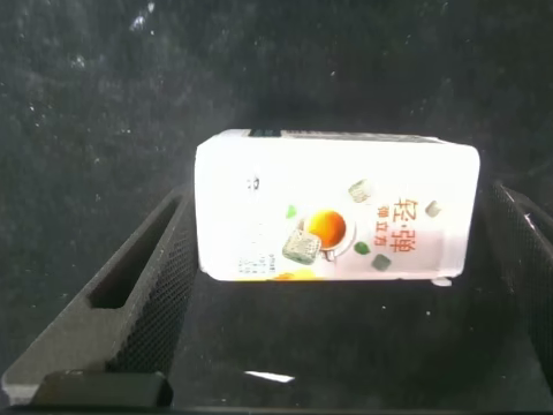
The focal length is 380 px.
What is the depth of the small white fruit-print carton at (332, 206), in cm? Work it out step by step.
True size ≈ 7.8 cm
Opposite edges: (196, 204), (473, 210)
Size in pixels = √((473 − 196)² + (210 − 204)²) = 277 px
Distance = focal length × true size ÷ size in pixels = 380 × 7.8 ÷ 277 = 10.7 cm
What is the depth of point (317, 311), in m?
0.159
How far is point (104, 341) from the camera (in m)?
0.070
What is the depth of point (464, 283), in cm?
16.2
